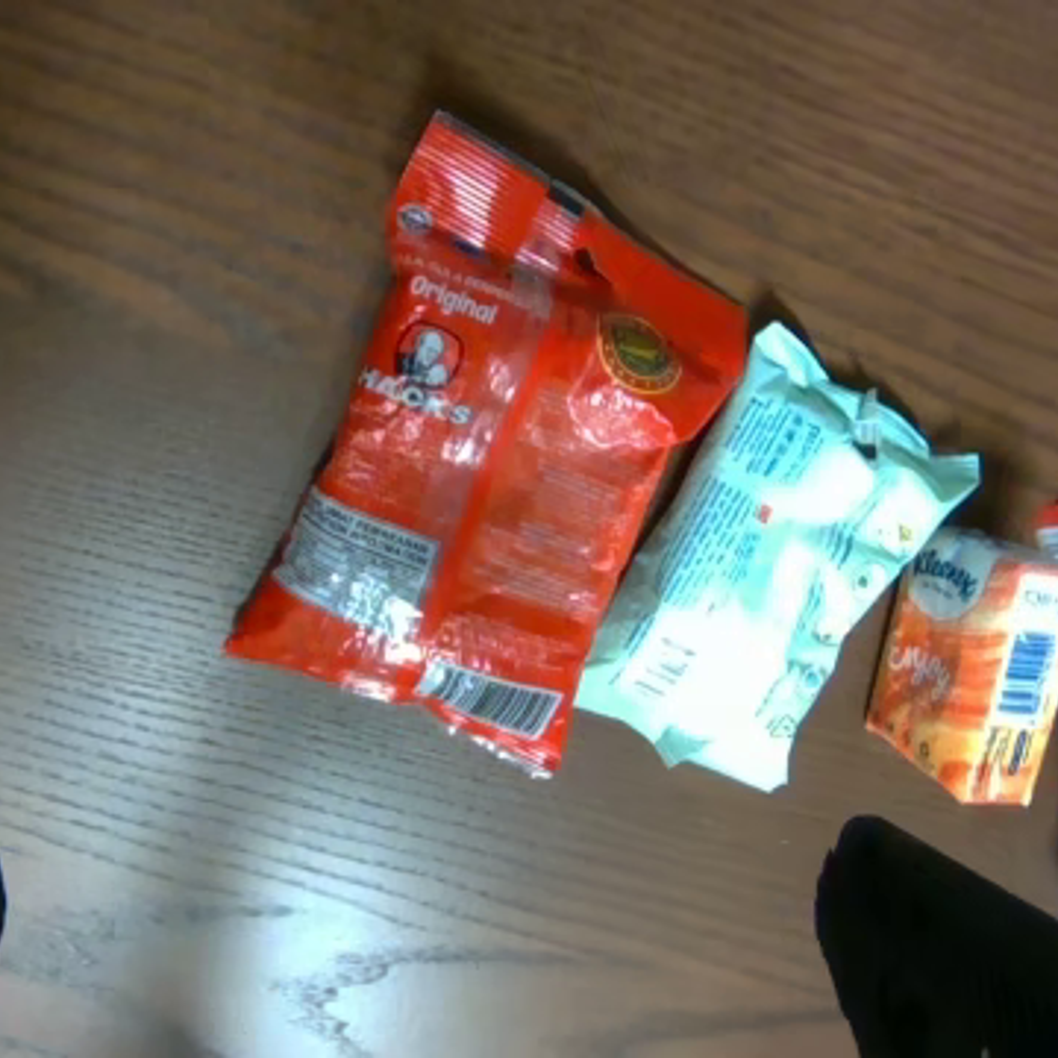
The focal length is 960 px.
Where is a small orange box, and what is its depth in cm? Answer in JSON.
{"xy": [994, 601], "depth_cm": 27.1}
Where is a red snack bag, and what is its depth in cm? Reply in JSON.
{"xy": [556, 351], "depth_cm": 25.8}
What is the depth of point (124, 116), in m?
0.268
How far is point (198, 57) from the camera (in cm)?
26.6
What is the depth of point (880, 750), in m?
0.332
